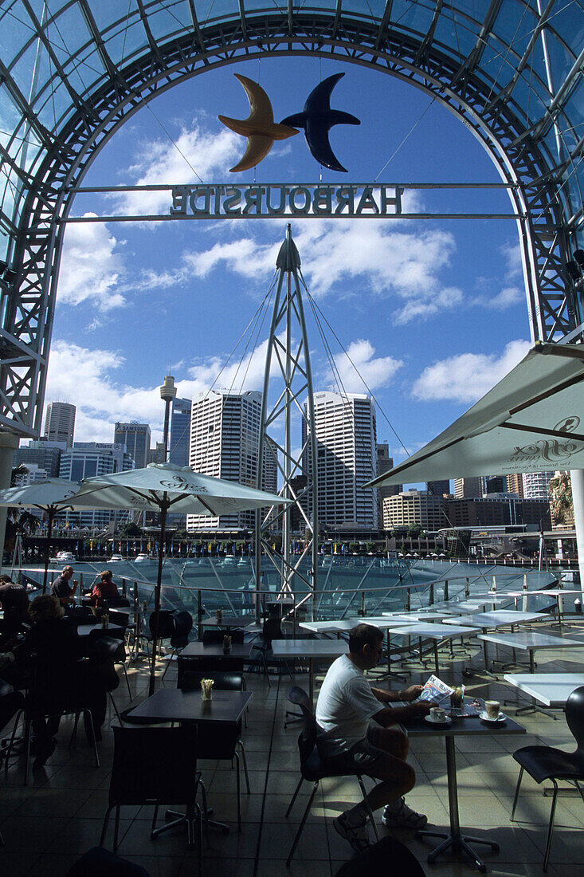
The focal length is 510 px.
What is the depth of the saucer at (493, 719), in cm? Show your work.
Edges: (478, 717), (506, 721)
Actual span ≈ 16.7 cm
Span in the image = √((506 - 478)² + (721 - 717)²) = 28 px
Depth = focal length · actual span / span in the image = 510 · 16.7 / 28 = 304.2 cm
